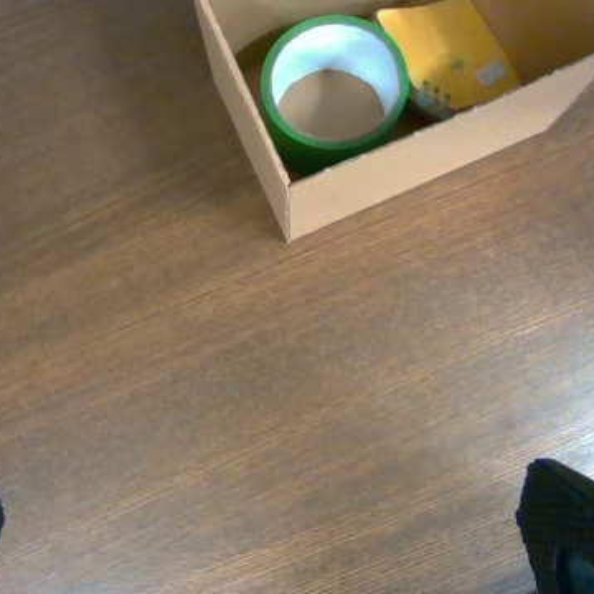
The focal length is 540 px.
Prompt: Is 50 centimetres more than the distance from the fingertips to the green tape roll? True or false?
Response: True.

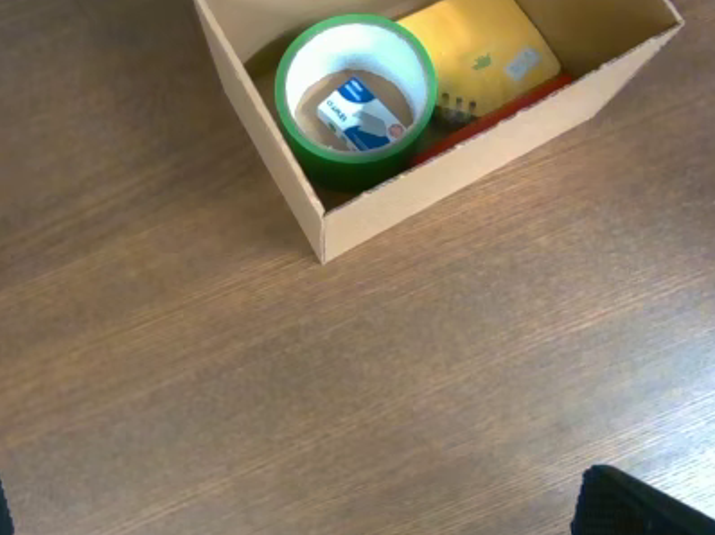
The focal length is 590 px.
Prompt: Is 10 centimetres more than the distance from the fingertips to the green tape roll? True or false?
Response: False.

